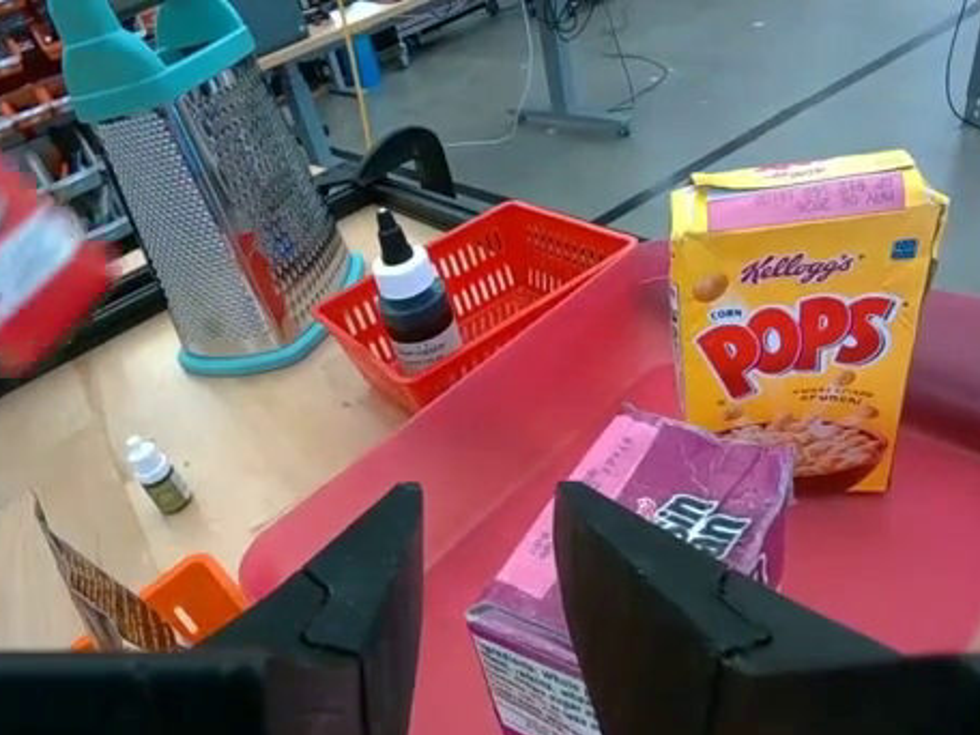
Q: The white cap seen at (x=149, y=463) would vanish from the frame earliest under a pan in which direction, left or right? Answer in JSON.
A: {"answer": "right"}
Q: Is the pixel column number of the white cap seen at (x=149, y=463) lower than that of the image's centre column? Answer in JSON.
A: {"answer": "yes"}
